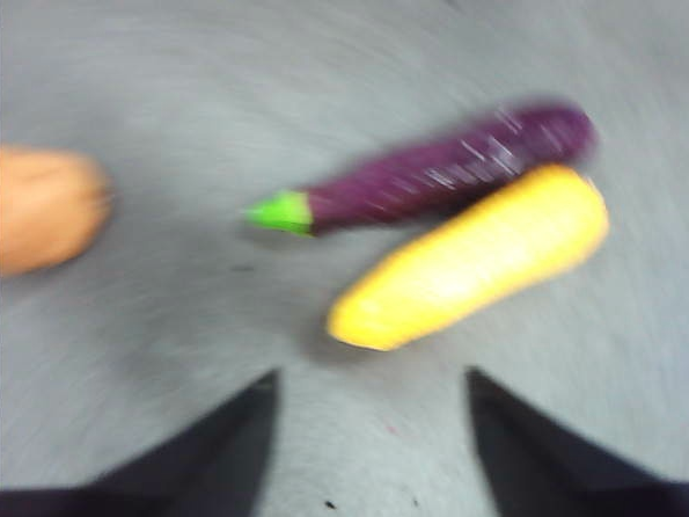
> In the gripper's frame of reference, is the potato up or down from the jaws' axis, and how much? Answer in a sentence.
In the end effector's frame, the potato's up/down displacement from the approach line is 1.7 centimetres up.
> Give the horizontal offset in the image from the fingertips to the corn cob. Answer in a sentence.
Laterally, the corn cob lies away from the gripper tips by 4.6 centimetres right.
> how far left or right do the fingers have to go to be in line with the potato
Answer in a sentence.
The off-center distance of the potato from the gripper centerline is 15.4 centimetres left.
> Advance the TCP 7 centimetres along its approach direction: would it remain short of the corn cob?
Yes
